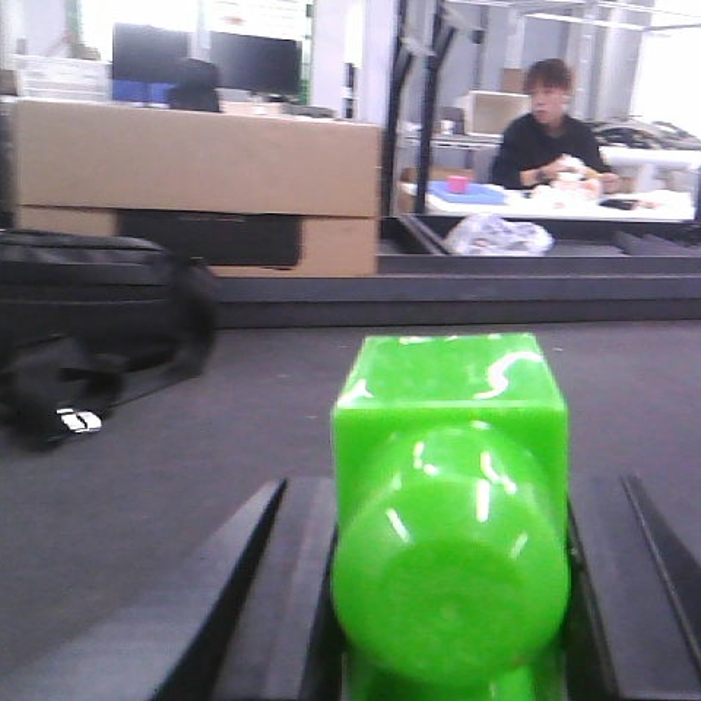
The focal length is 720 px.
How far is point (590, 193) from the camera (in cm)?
256.7
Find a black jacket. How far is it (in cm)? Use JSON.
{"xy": [526, 146], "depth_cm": 265.8}
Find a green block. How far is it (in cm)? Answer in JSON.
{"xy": [451, 584], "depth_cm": 8.4}
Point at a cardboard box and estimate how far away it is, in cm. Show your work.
Pixel: (82, 156)
Edge pixels: (193, 209), (196, 113)
Span in the image = √((196 − 193)² + (209 − 113)²) = 96 px
Physical span ≈ 12.1 cm
Depth = focal length × physical span ÷ span in the image = 720 × 12.1 ÷ 96 = 90.8 cm
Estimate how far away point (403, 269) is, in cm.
130.0
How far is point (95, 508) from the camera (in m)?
0.593
